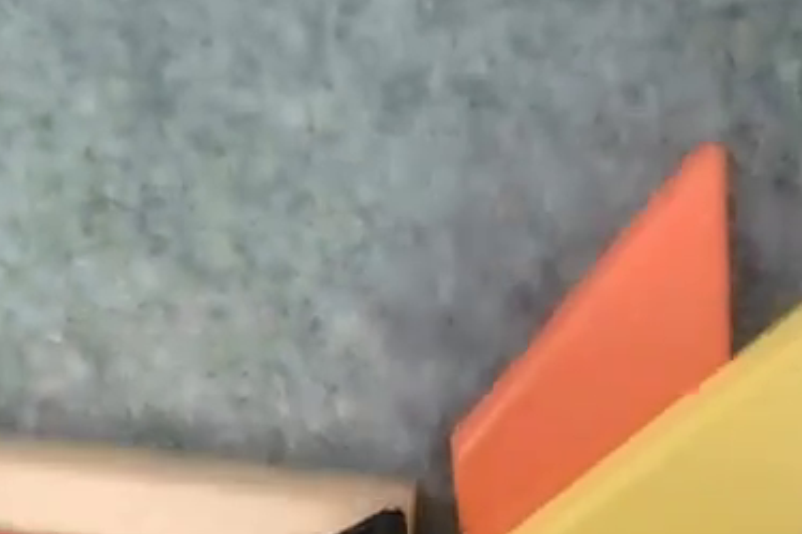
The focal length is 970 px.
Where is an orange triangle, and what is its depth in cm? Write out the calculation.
Pixel: (637, 335)
Endpoints: (554, 315), (663, 409)
Apparent size = √((663 − 554)² + (409 − 315)²) = 144 px
True size ≈ 1.8 cm
Distance from the camera = focal length × true size ÷ apparent size = 970 × 1.8 ÷ 144 = 12.1 cm
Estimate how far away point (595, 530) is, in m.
0.115
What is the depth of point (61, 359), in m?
0.131
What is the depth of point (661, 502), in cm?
11.3
